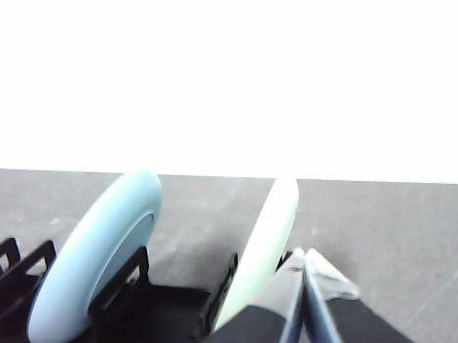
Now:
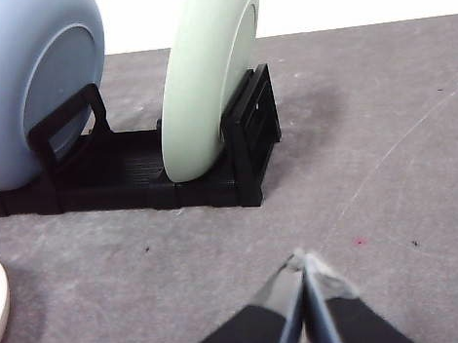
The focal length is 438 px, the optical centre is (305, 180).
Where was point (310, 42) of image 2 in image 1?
[328, 192]
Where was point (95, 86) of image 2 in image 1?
[145, 247]
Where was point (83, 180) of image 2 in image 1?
[122, 333]
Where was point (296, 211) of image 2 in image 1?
out of view
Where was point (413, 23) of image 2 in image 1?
[419, 188]
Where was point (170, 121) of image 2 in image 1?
hidden
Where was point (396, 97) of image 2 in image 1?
[399, 277]
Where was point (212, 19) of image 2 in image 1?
[265, 259]
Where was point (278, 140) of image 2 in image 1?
hidden
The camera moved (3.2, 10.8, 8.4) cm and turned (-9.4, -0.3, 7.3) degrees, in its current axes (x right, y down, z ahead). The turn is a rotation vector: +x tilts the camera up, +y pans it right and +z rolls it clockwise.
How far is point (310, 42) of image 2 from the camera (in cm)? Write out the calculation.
In image 1: (328, 192)
Lens distortion: small
With the camera's turn undone = (328, 192) rotated by (9.4, 0.3, -7.3) degrees = (327, 117)
Shift in y = 117 - 42 = 75 px
Pixels from centre = 117 - 180 = -63 px
Depth = (focal length × move down - pixels from centre × move ahead) / shift = (438 × 10.8 - (-63) × 8.4) / 75 = (4730.4 - (-529.2)) / 75 = 5259.6 / 75 = 70.1 cm
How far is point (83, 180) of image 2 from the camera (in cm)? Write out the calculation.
In image 1: (122, 333)
Lens distortion: small
With the camera's turn undone = (122, 333) rotated by (9.4, 0.3, -7.3) degrees = (148, 276)
Shift in y = 276 - 180 = 96 px
Pixels from centre = 276 - 180 = 96 px
Depth = (focal length × move down - pixels from centre × move ahead) / shift = (438 × 10.8 - 96 × 8.4) / 96 = (4730.4 - 806.4) / 96 = 3924 / 96 = 40.9 cm
